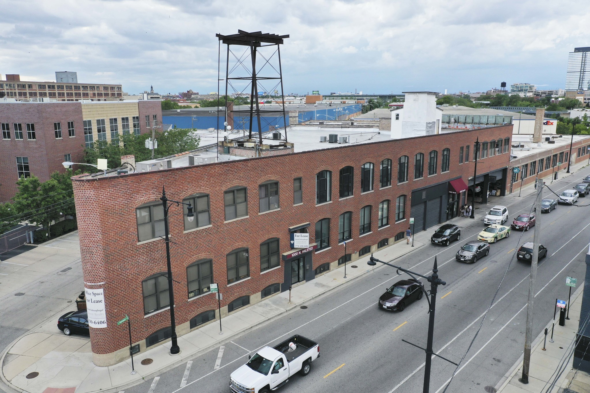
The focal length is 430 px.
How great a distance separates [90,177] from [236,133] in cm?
3531

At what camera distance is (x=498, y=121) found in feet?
237

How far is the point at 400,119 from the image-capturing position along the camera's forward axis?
4875 centimetres

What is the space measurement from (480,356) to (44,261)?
112ft

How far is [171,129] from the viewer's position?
57.4m

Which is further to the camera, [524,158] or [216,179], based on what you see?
[524,158]

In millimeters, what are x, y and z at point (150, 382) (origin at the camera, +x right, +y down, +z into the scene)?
(-6651, 8563, 19688)

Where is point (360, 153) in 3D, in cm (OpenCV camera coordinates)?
(517, -340, 3366)

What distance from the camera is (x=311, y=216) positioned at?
3075 centimetres

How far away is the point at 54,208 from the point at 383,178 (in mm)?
31632

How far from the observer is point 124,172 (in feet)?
76.8

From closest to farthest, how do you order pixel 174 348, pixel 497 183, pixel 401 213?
1. pixel 174 348
2. pixel 401 213
3. pixel 497 183

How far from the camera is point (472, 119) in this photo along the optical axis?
231 feet

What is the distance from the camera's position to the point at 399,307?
26.3m

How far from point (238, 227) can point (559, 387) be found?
17932 mm

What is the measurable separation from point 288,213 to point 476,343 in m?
13.6

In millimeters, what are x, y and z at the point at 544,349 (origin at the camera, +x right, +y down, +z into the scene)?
(12880, 7918, 22031)

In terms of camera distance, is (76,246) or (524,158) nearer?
(76,246)

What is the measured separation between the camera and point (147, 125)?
2776 inches

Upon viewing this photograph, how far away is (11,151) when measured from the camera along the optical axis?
160 feet

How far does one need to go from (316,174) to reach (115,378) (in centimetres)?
1765

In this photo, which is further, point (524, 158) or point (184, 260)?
point (524, 158)

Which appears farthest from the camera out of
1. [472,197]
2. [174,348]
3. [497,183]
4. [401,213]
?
[497,183]
